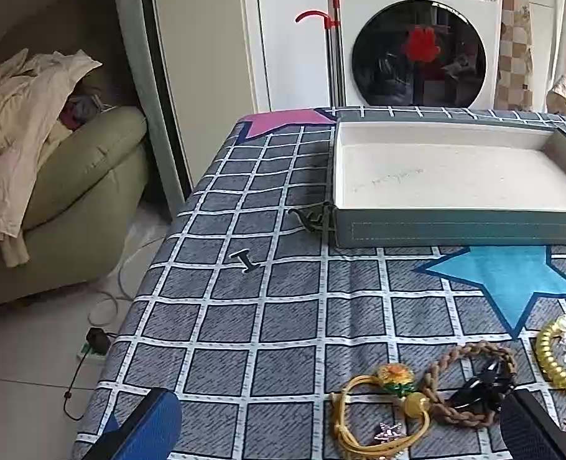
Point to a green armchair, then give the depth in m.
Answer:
[43, 216], 0.899 m

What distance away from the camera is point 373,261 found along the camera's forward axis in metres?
0.27

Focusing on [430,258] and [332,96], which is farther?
[332,96]

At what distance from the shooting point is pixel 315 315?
24.1cm

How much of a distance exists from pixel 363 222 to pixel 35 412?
1.04m

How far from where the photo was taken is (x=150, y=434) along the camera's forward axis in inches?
3.41

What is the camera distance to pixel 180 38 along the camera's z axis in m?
0.99

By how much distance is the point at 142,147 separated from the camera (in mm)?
1190

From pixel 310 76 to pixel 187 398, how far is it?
52.12 inches

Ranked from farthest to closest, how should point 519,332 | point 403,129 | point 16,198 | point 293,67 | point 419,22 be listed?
1. point 293,67
2. point 419,22
3. point 16,198
4. point 403,129
5. point 519,332

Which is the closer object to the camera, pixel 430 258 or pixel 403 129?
pixel 430 258

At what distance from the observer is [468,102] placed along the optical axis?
1.27 meters

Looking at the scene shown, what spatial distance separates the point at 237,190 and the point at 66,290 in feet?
3.55

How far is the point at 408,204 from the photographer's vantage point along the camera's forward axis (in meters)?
0.32

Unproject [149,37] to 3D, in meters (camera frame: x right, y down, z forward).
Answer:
(-0.412, -0.580, 1.000)

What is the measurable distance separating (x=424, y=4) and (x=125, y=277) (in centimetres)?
135.8

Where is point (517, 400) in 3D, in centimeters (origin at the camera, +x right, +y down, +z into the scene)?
(6.4, 4.6, 8.3)

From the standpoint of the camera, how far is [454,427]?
160mm
